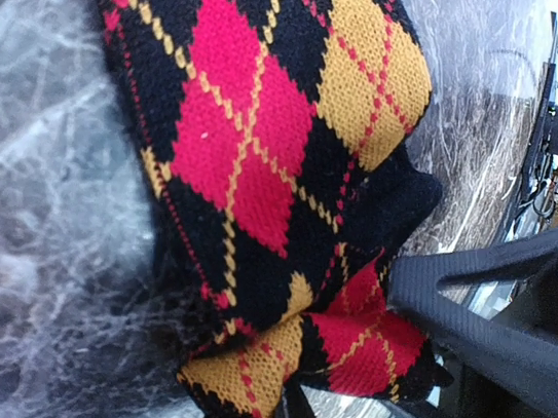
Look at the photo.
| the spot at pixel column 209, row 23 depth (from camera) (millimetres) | 55 |
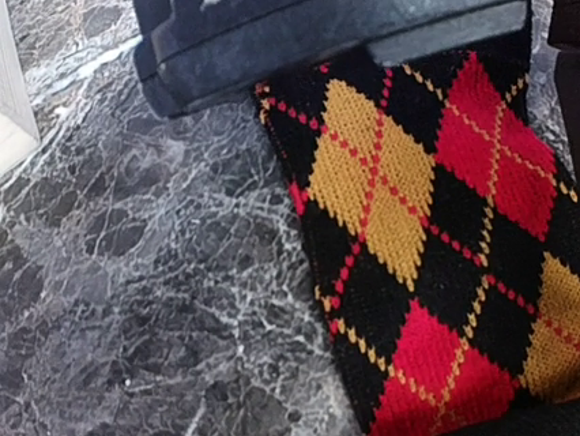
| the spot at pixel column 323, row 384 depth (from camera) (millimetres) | 112 |
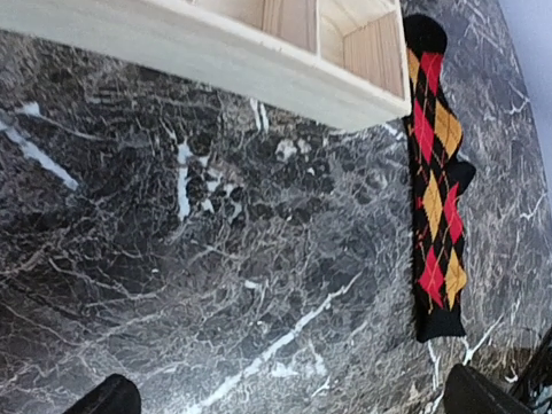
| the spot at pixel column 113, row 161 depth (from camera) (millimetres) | 171 |
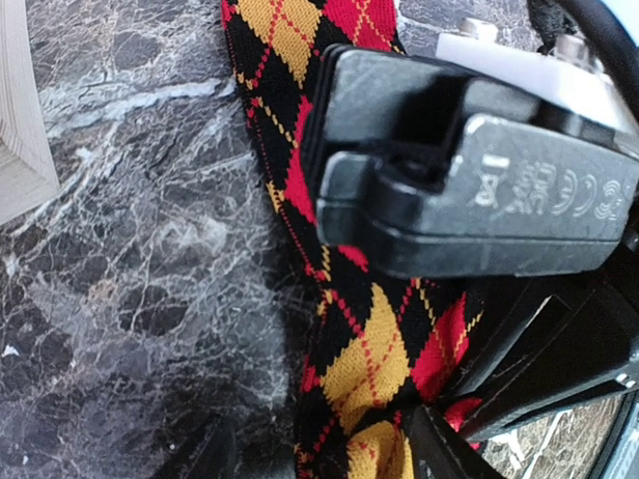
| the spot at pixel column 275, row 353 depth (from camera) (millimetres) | 105 |
